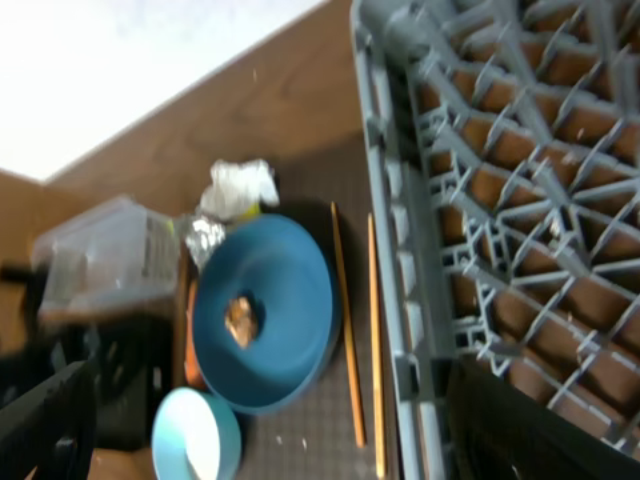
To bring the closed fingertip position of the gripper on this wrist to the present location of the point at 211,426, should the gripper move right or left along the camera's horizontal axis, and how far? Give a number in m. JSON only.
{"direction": "left", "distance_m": 0.116}

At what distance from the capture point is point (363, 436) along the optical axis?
400 mm

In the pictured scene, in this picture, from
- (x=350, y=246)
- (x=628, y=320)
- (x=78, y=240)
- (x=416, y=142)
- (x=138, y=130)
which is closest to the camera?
(x=628, y=320)

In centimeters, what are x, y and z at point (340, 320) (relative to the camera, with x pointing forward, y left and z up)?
(41.5, -1.8, -7.6)

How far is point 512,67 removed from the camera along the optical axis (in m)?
0.348

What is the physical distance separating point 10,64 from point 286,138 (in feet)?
1.562

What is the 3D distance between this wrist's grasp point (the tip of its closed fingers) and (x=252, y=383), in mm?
399

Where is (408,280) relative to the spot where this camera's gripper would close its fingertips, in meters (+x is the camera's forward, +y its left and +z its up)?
(0.235, -0.075, 0.004)

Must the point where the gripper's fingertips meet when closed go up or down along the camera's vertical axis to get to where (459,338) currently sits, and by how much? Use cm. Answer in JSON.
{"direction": "down", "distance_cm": 4.5}

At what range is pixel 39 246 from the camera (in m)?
0.727

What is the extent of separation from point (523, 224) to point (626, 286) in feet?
0.254

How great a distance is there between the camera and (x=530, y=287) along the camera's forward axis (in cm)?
34.6

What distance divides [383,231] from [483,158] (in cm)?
12.9

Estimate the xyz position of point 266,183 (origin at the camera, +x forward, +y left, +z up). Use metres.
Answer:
(0.526, 0.067, 0.069)

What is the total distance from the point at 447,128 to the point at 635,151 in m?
0.128

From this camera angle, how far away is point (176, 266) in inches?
24.28

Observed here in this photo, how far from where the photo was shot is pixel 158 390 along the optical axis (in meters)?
0.556

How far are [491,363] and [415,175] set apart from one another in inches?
6.49

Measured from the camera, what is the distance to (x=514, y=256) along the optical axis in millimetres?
356

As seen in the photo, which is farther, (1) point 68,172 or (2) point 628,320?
(1) point 68,172

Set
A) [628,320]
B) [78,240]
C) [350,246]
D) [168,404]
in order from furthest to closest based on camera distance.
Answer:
[78,240]
[168,404]
[350,246]
[628,320]

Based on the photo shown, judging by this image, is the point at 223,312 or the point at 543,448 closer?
the point at 543,448

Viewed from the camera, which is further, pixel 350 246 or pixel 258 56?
pixel 258 56

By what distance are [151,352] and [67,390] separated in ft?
1.730

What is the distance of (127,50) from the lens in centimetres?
61.9

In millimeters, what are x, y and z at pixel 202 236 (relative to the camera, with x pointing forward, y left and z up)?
(565, 158, 4)

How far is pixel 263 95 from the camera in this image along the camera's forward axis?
0.595 meters
